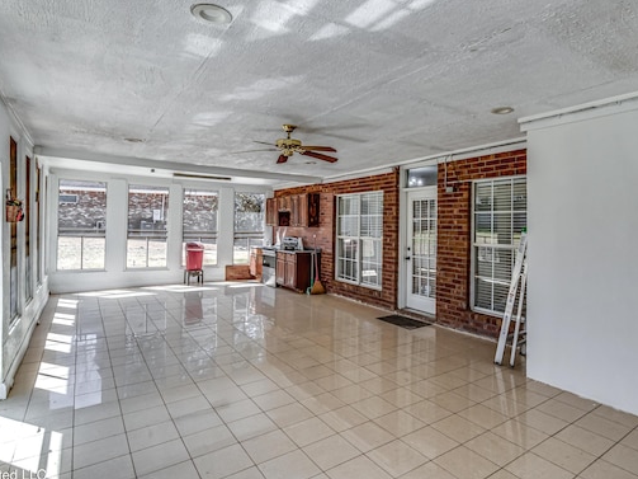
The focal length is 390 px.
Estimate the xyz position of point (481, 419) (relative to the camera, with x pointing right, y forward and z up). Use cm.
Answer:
(126, 291, -139)

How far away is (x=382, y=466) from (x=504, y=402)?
1.47 m

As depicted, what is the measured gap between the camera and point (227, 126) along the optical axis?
4.37m

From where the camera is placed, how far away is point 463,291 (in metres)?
5.31

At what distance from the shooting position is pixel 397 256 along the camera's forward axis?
21.5ft

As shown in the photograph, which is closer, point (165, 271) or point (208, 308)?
point (208, 308)

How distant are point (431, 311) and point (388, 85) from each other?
4.08m

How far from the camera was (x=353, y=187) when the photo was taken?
767 cm

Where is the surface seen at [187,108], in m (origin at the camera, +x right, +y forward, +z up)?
(-1.23, 3.82, 1.23)

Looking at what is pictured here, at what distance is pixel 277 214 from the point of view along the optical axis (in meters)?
10.1

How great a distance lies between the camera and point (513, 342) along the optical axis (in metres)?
4.28

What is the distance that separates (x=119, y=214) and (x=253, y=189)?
314 centimetres

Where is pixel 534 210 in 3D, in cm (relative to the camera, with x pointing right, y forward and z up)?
(211, 367, 29)

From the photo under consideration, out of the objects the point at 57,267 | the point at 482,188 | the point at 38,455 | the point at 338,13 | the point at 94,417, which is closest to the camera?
the point at 338,13

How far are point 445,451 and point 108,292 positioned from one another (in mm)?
7785

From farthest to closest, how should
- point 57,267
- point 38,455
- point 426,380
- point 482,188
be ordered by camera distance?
point 57,267, point 482,188, point 426,380, point 38,455

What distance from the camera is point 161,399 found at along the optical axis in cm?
338

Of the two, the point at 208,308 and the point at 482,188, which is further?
the point at 208,308

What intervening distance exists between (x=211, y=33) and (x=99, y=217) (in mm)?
7755

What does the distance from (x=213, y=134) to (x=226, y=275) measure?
5965 mm

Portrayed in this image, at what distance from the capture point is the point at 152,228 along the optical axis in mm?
9445

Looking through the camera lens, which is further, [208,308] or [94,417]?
[208,308]

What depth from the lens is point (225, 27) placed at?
7.38 feet
